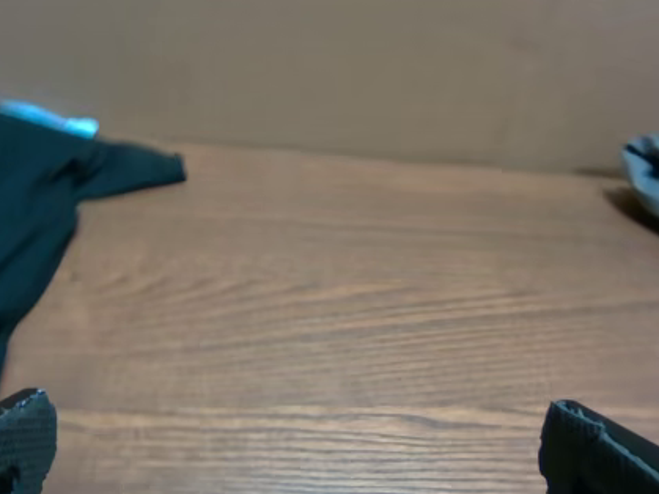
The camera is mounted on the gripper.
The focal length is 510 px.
Depth reading at the spot at column 500, row 60? Answer in mm. Digits only. 605
Depth reading at the spot at column 406, row 165? Answer in mm. Digits only. 635
Of the spot at column 151, row 55 and the spot at column 389, row 392, which sits deeper in the scene? spot at column 151, row 55
